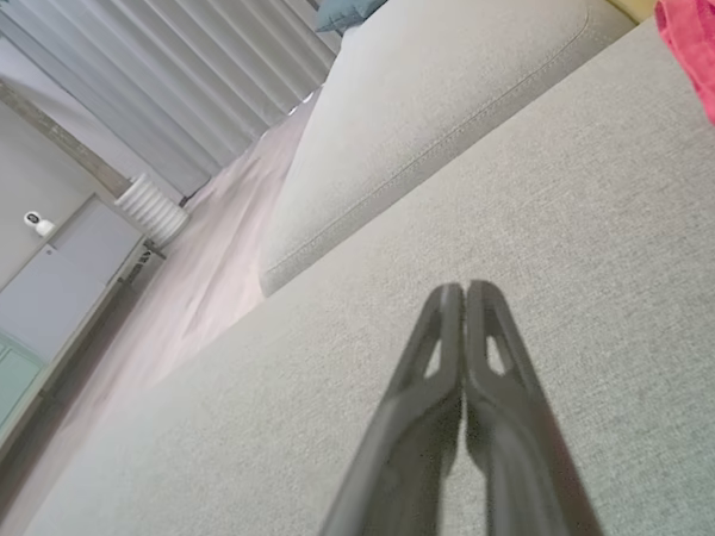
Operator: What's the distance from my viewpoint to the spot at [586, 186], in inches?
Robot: 11.0 inches.
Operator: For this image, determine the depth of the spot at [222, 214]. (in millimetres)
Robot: 3093 millimetres.
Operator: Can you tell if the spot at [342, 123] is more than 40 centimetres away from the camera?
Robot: Yes.
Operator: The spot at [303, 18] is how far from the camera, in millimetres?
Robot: 3629 millimetres.
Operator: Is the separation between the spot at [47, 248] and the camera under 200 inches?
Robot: Yes.
